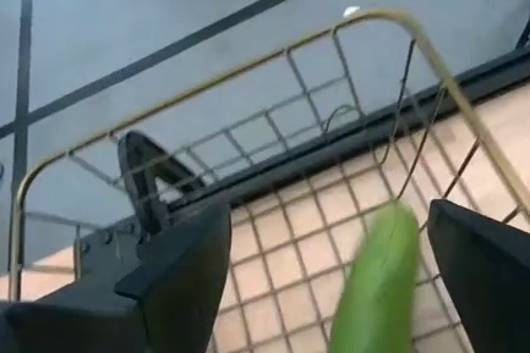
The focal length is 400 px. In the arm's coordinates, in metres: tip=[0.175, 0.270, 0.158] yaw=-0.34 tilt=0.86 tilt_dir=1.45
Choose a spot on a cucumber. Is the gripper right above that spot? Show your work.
Cucumber: pixel (373, 314)
Going straight down, the gripper lands at: (364, 284)
Offset right in the image ≈ 0.003 m
Offset up in the image ≈ -0.014 m
Image right, in the arm's axes = (cos(yaw), sin(yaw)) = (cos(-0.34), sin(-0.34)) = (0.943, -0.333)
Image up, in the arm's axes = (-sin(yaw), cos(yaw)) = (0.333, 0.943)
Move = offset right · image right + offset up · image up = 0.003 · (0.943, -0.333) + (-0.014) · (0.333, 0.943) = (-0.002, -0.014) m
New position = tip + move = (0.175, 0.270) + (-0.002, -0.014) = (0.173, 0.256) m
Distance to move = √((-0.002)² + (-0.014)²) = 0.014 m
Lined up (within 0.02 m)? 0.014 < 0.02, so yes
